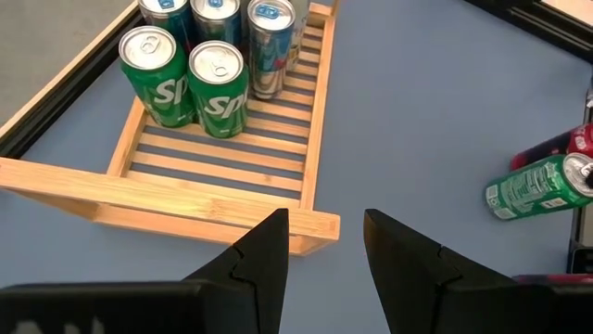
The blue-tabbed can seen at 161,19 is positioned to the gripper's left.
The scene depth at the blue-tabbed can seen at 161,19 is 31.1 centimetres.
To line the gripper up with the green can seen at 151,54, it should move 16.1 centimetres to the left and 6.2 centimetres up.
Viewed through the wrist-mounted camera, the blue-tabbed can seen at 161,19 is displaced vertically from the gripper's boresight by 9.7 centimetres up.
